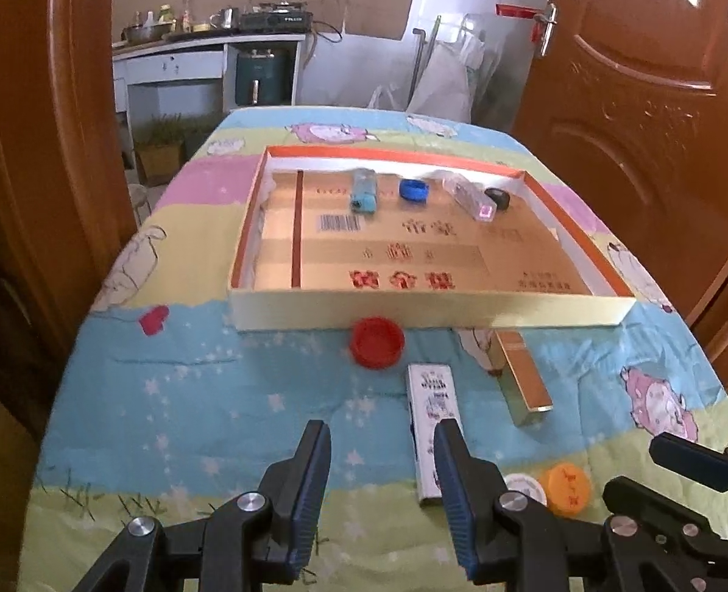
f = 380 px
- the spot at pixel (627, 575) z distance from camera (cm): 4.2
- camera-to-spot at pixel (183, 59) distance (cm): 126.4
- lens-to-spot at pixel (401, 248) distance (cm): 29.1
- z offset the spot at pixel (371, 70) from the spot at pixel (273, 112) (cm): 122.7
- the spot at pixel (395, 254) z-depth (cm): 28.6
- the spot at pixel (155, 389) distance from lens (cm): 17.6
